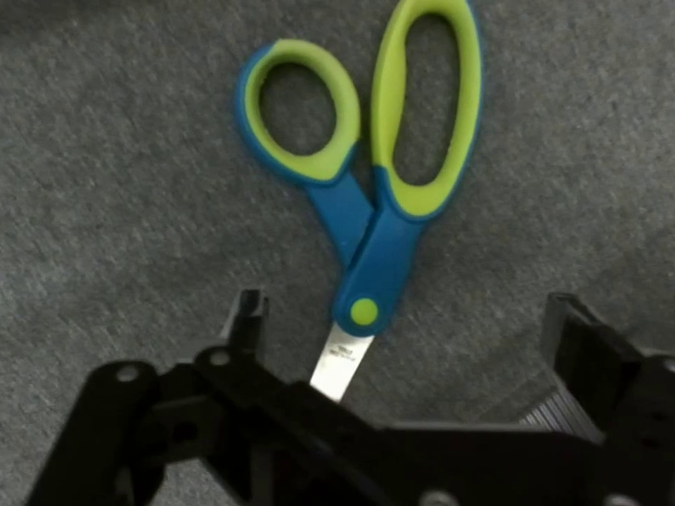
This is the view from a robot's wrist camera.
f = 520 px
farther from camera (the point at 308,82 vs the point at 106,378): the point at 308,82
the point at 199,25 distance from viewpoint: 0.173 m
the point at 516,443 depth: 0.093 m
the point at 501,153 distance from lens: 0.197 m
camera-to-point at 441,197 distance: 0.186 m
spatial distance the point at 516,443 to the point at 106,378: 0.080 m
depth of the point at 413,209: 0.184 m
